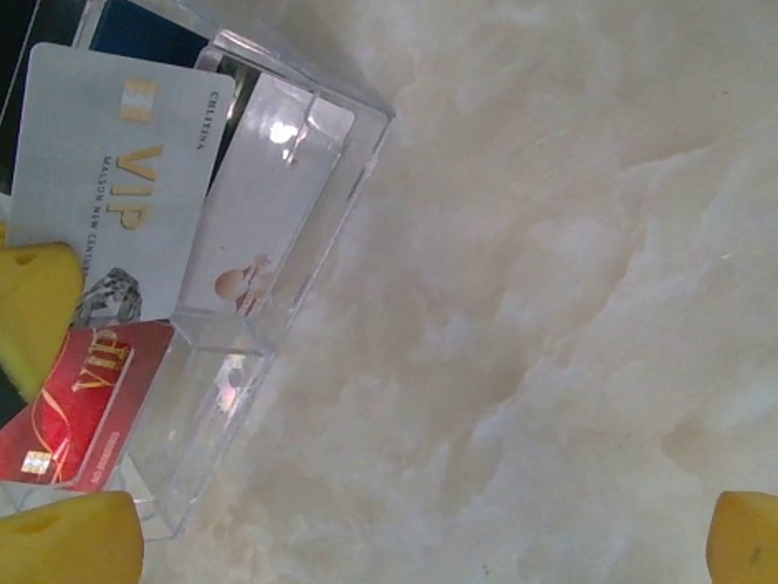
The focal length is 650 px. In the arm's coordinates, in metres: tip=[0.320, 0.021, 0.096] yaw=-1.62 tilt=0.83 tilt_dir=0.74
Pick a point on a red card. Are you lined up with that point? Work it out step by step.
Red card: at (67, 406)
Spot straight below the gripper: (637, 448)
Error right in the image ≈ -0.192 m
Error up in the image ≈ 0.004 m
Image right, in the arm's axes = (cos(yaw), sin(yaw)) = (cos(-1.62), sin(-1.62)) = (-0.049, -0.999)
Image up, in the arm's axes = (-sin(yaw), cos(yaw)) = (0.999, -0.049)
Move = error right * image right + error up * image up = -0.192 * (-0.049, -0.999) + 0.004 * (0.999, -0.049) = (0.013, 0.192) m
New position = tip + move = (0.320, 0.021) + (0.013, 0.192) = (0.333, 0.213) m
Distance to move = sqrt(0.013^2 + 0.192^2) = 0.192 m
Lined up (within 0.02 m)? 0.192 >= 0.02, so no
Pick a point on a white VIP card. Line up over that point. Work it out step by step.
White VIP card: at (124, 199)
Spot straight below the gripper: (637, 448)
Error right in the image ≈ -0.120 m
Error up in the image ≈ 0.067 m
Image right, in the arm's axes = (cos(yaw), sin(yaw)) = (cos(-1.62), sin(-1.62)) = (-0.049, -0.999)
Image up, in the arm's axes = (-sin(yaw), cos(yaw)) = (0.999, -0.049)
Move = error right * image right + error up * image up = -0.120 * (-0.049, -0.999) + 0.067 * (0.999, -0.049) = (0.073, 0.117) m
New position = tip + move = (0.320, 0.021) + (0.073, 0.117) = (0.393, 0.138) m
Distance to move = sqrt(0.073^2 + 0.117^2) = 0.138 m
Lined up before moving (within 0.02 m)? 0.138 >= 0.02, so no
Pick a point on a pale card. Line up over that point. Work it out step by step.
Pale card: at (254, 232)
Spot straight below the gripper: (637, 448)
Error right in the image ≈ -0.117 m
Error up in the image ≈ 0.063 m
Image right, in the arm's axes = (cos(yaw), sin(yaw)) = (cos(-1.62), sin(-1.62)) = (-0.049, -0.999)
Image up, in the arm's axes = (-sin(yaw), cos(yaw)) = (0.999, -0.049)
Move = error right * image right + error up * image up = -0.117 * (-0.049, -0.999) + 0.063 * (0.999, -0.049) = (0.069, 0.114) m
New position = tip + move = (0.320, 0.021) + (0.069, 0.114) = (0.389, 0.135) m
Distance to move = sqrt(0.069^2 + 0.114^2) = 0.133 m
Lined up before moving (within 0.02 m)? 0.133 >= 0.02, so no
